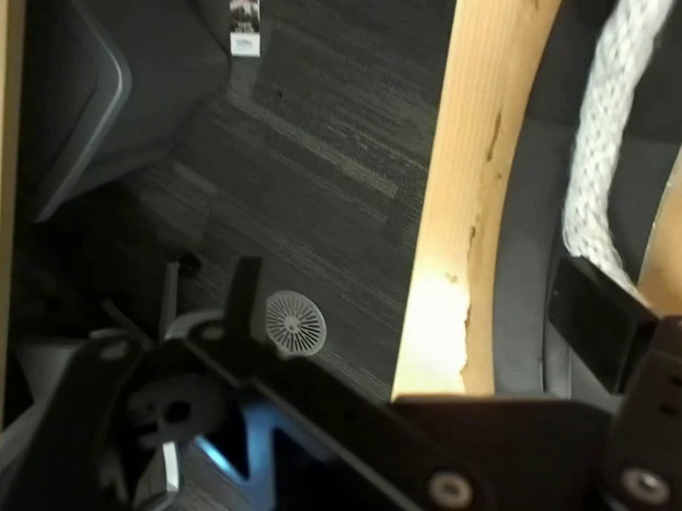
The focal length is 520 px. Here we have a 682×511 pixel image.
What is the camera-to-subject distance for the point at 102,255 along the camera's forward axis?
1653 mm

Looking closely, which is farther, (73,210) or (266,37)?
(73,210)

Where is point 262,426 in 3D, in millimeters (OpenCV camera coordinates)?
(-14, 31, 94)

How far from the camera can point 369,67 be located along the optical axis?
1.190 meters

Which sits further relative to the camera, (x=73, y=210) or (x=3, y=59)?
(x=73, y=210)

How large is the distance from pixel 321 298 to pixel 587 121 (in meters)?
1.173

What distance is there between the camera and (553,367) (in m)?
0.263

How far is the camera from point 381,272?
51.16 inches

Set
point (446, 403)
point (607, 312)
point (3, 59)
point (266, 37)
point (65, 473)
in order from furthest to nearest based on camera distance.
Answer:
point (266, 37)
point (3, 59)
point (607, 312)
point (446, 403)
point (65, 473)

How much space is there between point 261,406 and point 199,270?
4.848ft

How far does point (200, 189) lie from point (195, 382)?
139.9 cm

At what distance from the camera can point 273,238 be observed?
138.8 centimetres

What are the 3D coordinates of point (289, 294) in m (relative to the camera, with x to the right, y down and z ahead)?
(-0.141, 0.105, 1.411)

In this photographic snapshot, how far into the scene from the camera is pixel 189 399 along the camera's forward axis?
4.36 inches

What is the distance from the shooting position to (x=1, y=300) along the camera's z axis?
0.902 meters

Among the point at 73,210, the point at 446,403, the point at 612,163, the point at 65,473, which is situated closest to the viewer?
the point at 65,473

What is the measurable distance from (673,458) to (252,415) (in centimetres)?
6.6

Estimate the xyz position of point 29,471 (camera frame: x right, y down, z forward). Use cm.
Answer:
(-4.6, 3.2, 7.5)

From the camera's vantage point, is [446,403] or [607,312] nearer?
[446,403]

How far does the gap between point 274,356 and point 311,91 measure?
1230 mm

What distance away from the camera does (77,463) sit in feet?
0.248

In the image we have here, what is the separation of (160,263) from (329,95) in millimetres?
736

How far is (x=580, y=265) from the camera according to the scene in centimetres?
15.1
